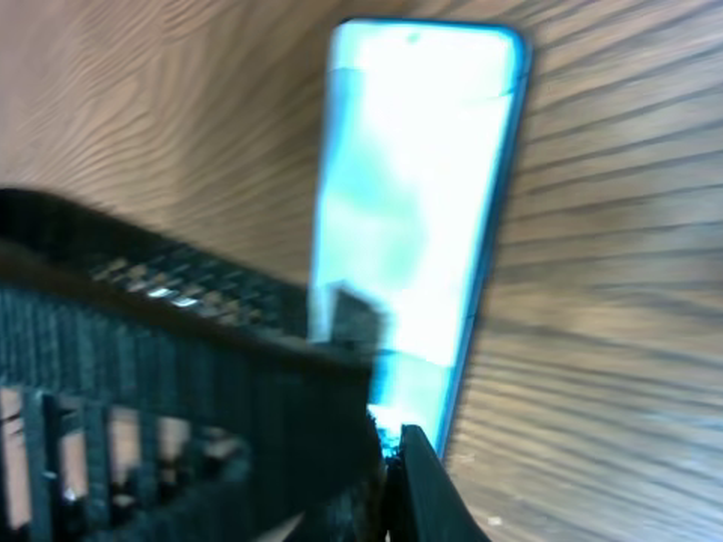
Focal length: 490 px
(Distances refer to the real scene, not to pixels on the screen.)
* **point-to-point distance pixel column 374, row 244–pixel column 665, row 41:** 107 millimeters
* **pixel column 665, row 41 camera depth:** 105 millimeters
* **farther of pixel column 552, row 322 and pixel column 39, row 118:** pixel column 39, row 118
